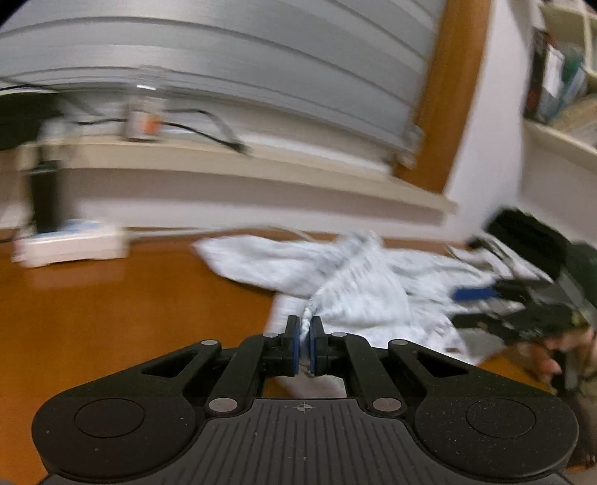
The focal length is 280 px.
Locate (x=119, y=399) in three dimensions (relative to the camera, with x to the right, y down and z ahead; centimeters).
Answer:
(-4.8, 3.7, 5.3)

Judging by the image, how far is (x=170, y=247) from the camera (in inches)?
11.34

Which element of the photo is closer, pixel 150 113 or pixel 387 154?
pixel 150 113

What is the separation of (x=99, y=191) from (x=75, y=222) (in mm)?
60

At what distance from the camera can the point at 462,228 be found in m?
0.68

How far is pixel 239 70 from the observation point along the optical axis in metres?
0.33

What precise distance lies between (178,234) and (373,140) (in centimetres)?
39.1

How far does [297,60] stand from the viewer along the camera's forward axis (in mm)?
355

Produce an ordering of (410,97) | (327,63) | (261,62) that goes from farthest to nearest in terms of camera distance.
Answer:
(410,97) → (327,63) → (261,62)

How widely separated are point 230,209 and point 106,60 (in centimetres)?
28.9

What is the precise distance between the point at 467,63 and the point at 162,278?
645 mm

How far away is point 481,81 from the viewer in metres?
0.45

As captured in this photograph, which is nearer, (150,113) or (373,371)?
(373,371)

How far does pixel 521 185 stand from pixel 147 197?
1124 millimetres

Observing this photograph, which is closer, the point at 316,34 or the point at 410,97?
the point at 316,34

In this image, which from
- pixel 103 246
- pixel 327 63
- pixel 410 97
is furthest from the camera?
pixel 410 97

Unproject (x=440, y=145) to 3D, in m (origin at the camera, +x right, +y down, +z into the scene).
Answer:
(0.269, -0.217, 0.480)

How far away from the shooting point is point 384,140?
0.50m

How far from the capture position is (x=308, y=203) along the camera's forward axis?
1.376 ft

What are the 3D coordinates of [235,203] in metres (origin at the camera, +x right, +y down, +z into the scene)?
(-0.096, -0.069, 0.365)

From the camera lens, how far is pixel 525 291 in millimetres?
245

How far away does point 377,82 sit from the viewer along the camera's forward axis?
0.43 meters

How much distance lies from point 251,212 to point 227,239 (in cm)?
9.9
